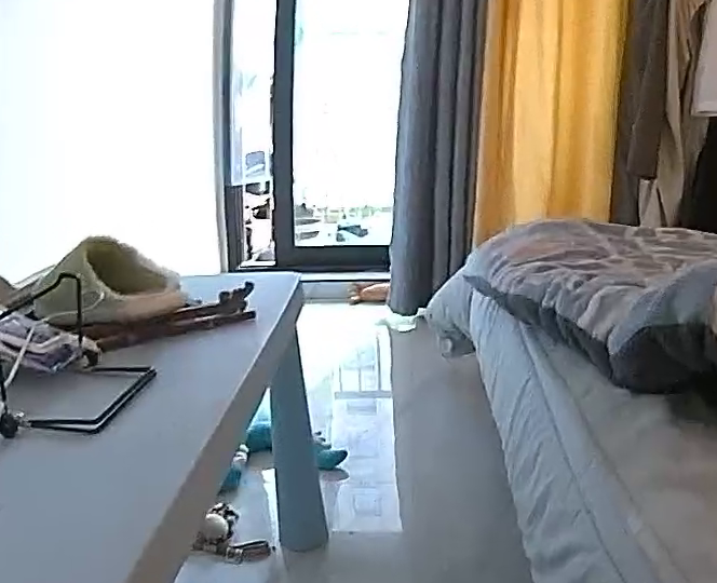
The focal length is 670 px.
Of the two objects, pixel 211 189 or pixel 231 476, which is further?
pixel 211 189

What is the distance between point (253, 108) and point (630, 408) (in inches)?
84.05

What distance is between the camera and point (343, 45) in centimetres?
238.8

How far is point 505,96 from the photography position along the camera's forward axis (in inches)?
78.65

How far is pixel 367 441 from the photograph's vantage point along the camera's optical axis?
1.412m

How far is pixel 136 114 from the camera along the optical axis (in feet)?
5.474

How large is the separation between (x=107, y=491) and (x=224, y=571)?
64.7cm

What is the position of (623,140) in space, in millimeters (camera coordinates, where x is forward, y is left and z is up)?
(1949, -801, 509)

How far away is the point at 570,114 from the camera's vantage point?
199.6cm

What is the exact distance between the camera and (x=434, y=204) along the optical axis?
210.2 centimetres

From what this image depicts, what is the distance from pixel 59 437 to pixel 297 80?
83.13 inches

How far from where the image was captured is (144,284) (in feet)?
2.505

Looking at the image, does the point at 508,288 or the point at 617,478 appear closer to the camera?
the point at 617,478

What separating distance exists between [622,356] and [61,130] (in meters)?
1.167

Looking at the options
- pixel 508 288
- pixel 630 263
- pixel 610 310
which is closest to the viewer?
pixel 610 310

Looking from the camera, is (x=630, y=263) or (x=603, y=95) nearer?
(x=630, y=263)

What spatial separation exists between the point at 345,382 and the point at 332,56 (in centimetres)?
132.1

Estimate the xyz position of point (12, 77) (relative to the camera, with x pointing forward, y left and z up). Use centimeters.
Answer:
(104.1, 62.5, 41.8)

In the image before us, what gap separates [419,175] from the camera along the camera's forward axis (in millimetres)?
2076

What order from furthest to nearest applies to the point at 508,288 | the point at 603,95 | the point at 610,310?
the point at 603,95
the point at 508,288
the point at 610,310

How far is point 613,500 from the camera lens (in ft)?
1.569

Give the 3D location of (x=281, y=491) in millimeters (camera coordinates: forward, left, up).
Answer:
(1051, 132, -322)

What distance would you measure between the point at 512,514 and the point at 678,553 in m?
0.785
